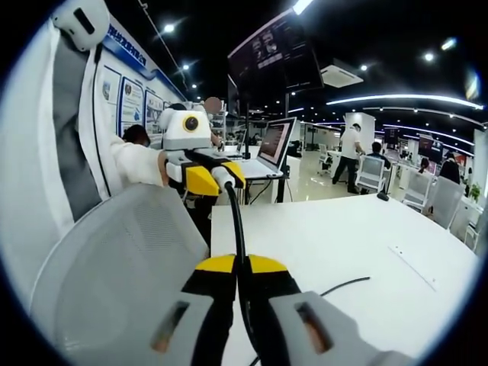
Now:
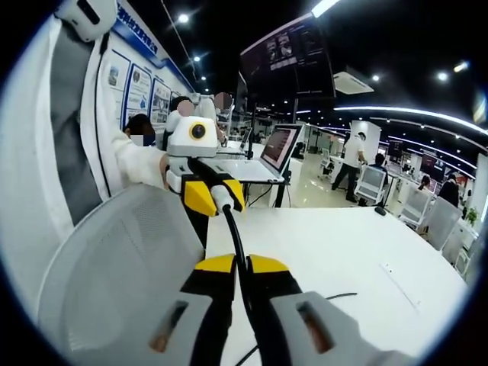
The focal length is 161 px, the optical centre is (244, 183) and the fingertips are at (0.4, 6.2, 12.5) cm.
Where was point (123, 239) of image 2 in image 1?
[123, 236]
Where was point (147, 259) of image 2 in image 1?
[148, 258]
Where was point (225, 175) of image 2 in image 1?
[223, 160]
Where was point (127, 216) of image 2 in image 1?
[127, 213]
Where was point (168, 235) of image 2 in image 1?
[169, 234]
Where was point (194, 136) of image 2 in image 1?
[188, 129]
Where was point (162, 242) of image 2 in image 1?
[164, 241]
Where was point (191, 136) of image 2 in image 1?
[185, 129]
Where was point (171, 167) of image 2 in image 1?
[169, 159]
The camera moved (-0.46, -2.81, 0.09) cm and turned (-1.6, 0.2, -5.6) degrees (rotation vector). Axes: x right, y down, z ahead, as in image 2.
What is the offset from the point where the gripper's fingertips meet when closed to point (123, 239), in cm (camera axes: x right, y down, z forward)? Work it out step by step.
In image 1: (123, 236)
Lens distortion: too large to triangulate
Depth by eye ~ 18.1 cm
Right of the camera ~ -18.2 cm
Down from the camera ~ 8.3 cm
From the fingertips = (right, down, depth) - fingertips = (-18.2, 8.3, 18.1) - (0.4, 6.2, 12.5) = (-18.6, 2.1, 5.6) cm
Is that point where the fingertips would close? no
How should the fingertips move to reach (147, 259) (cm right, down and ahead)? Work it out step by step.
In image 1: (148, 258)
Lens distortion: too large to triangulate
Depth by eye ~ 21.6 cm
Right of the camera ~ -16.5 cm
Down from the camera ~ 12.9 cm
From the fingertips = (right, down, depth) - fingertips = (-16.5, 12.9, 21.6) - (0.4, 6.2, 12.5) = (-16.9, 6.7, 9.1) cm
Is that point where the fingertips would close? no
